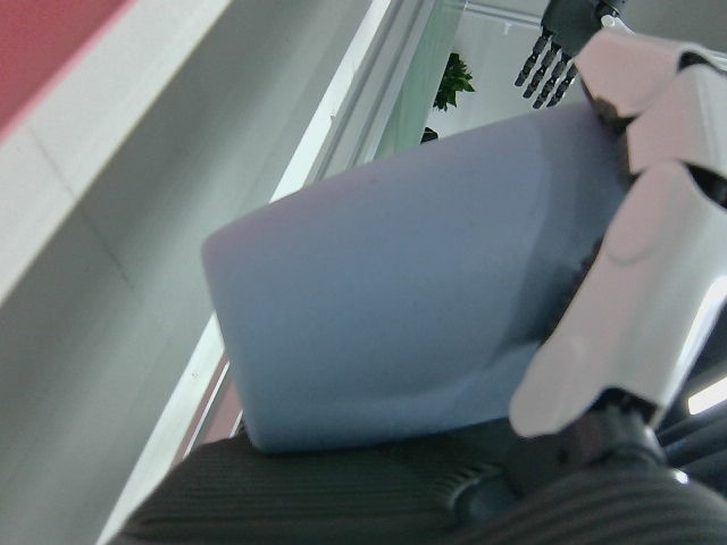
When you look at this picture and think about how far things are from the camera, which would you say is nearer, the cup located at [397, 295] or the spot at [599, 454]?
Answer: Should be the spot at [599, 454].
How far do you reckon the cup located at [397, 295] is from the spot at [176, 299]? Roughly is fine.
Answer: approx 0.57 m
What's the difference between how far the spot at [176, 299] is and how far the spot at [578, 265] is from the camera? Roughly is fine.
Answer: 0.51 m, approximately.
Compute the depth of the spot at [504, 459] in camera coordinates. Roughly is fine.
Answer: It's about 0.11 m away.
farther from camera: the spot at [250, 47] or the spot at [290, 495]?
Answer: The spot at [250, 47] is the more distant one.
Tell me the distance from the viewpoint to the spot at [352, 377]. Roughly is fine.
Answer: It's roughly 0.12 m from the lens.
